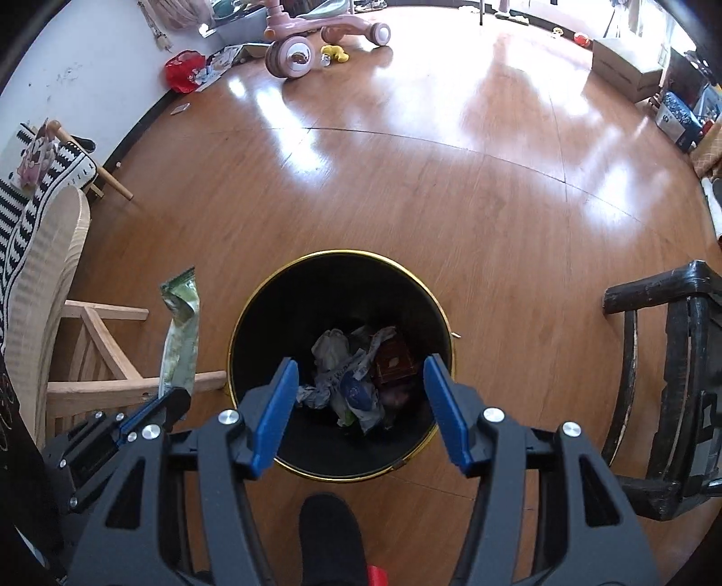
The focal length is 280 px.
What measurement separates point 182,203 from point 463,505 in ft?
3.868

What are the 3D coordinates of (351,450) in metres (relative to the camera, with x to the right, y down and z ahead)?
(-0.015, 0.217, 0.338)

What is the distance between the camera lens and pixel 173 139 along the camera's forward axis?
1037 mm

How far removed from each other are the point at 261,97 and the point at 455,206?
1052 mm

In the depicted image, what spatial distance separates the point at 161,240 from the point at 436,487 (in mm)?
1051

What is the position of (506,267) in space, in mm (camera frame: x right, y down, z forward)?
(306, -57, 531)

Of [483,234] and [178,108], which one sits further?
[178,108]

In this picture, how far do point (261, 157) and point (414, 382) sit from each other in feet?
2.670

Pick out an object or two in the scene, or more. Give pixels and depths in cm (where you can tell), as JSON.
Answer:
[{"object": "white printed wrapper", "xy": [352, 383], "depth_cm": 39.5}, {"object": "black chair", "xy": [668, 370]}, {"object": "light wooden chair", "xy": [59, 289]}]

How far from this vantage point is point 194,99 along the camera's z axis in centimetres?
121.5

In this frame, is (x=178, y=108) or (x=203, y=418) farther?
(x=178, y=108)

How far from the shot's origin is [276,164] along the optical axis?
29.78 inches

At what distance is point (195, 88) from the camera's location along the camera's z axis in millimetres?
1314

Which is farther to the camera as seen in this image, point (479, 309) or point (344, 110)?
point (344, 110)

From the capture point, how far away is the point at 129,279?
0.734 m

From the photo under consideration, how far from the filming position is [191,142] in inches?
37.84

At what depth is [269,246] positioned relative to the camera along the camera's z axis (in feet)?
2.125

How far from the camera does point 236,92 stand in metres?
1.076
